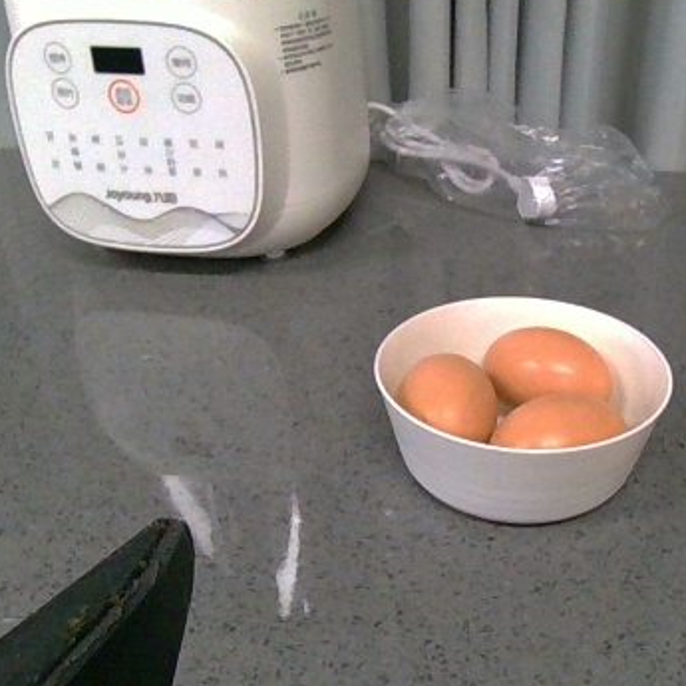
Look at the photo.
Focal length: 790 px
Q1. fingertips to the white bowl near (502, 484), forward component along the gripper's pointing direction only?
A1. 15 cm forward.

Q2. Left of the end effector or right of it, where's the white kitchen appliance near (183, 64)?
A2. For the white kitchen appliance near (183, 64), it's left.

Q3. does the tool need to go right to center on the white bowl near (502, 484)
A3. Yes

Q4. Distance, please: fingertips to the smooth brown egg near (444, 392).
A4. 21 cm from the fingertips.

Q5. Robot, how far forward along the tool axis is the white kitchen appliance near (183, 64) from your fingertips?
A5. Estimated 37 cm.

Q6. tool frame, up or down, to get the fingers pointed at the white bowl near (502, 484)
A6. You'd move down.

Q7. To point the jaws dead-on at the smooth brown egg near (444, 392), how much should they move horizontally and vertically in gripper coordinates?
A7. It's 1 cm left and 10 cm down.

